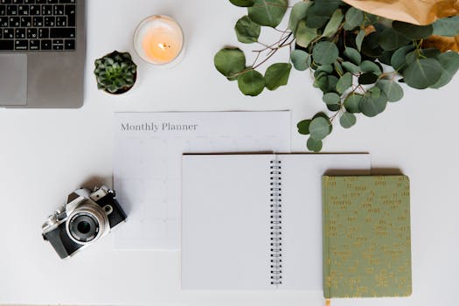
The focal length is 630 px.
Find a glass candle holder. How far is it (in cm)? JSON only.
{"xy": [159, 41], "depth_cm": 95.0}
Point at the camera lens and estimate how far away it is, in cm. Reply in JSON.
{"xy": [86, 223], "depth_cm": 93.3}
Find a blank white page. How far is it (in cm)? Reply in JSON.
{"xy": [226, 222], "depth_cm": 97.8}
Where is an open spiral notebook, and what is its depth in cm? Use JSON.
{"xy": [255, 219], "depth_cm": 97.5}
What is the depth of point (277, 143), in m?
0.974
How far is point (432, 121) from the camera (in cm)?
97.1
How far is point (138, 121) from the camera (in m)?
0.978
